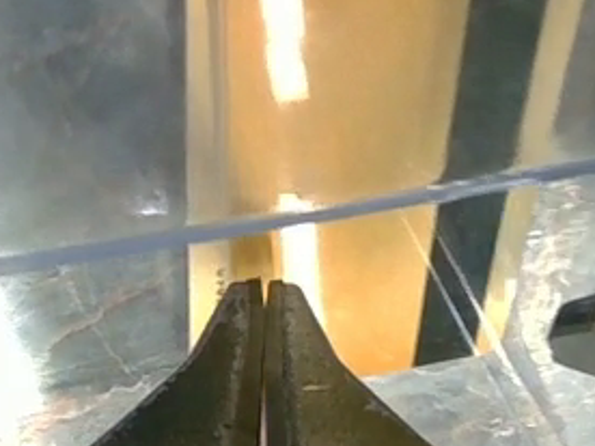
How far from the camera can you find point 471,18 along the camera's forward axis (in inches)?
5.61

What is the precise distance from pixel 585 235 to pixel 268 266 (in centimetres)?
6.6

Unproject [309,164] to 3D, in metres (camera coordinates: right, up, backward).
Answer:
(0.002, 0.009, -0.149)

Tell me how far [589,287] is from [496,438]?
0.160 feet

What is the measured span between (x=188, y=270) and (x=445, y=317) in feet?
0.188

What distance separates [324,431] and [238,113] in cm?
6.8

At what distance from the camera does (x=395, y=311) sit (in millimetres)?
188

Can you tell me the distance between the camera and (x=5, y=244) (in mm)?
151

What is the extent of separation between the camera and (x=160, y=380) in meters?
0.183

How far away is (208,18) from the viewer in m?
0.135

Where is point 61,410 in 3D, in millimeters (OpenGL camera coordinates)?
(-46, -36, -181)

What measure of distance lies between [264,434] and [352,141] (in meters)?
0.066

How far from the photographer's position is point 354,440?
86mm

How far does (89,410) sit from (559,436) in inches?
4.59

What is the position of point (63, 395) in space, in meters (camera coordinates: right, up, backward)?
(-0.045, -0.033, -0.179)

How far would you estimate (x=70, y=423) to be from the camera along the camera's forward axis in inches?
7.25

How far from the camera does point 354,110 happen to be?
146mm

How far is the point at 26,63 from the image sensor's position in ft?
0.436

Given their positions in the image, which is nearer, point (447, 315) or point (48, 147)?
point (48, 147)
